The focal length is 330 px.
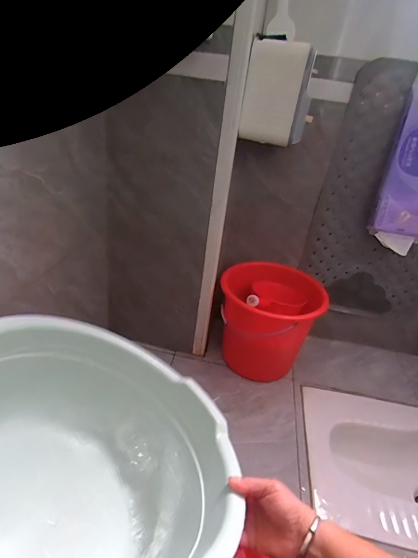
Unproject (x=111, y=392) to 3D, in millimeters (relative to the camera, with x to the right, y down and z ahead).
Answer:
(-163, 191, 554)

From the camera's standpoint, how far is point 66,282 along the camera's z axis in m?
0.811

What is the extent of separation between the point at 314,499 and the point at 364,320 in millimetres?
684

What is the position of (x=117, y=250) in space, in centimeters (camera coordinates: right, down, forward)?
(-28.5, -8.8, 102.5)

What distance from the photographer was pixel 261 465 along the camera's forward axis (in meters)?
0.807

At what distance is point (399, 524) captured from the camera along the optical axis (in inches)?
27.64

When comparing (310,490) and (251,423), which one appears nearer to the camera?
(310,490)

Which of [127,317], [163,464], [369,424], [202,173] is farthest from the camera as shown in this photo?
[127,317]

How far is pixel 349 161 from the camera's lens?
99.6 centimetres

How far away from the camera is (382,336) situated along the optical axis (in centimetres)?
129.8

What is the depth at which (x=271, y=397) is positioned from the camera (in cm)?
100.7

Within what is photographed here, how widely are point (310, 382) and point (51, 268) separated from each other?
33.25 inches

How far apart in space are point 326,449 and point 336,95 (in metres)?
1.004

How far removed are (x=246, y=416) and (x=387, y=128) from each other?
0.906 m

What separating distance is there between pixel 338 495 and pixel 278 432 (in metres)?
0.195

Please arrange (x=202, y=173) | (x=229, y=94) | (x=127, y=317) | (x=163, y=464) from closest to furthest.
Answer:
1. (x=163, y=464)
2. (x=229, y=94)
3. (x=202, y=173)
4. (x=127, y=317)

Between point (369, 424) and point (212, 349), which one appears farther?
point (212, 349)

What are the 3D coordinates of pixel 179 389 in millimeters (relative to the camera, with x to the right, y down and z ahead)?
(-49, 183, 548)

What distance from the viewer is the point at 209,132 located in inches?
31.90

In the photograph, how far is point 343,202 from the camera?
1035 mm

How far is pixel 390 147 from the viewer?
0.940m

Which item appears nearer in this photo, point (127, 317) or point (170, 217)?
point (170, 217)

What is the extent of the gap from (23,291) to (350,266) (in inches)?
38.84
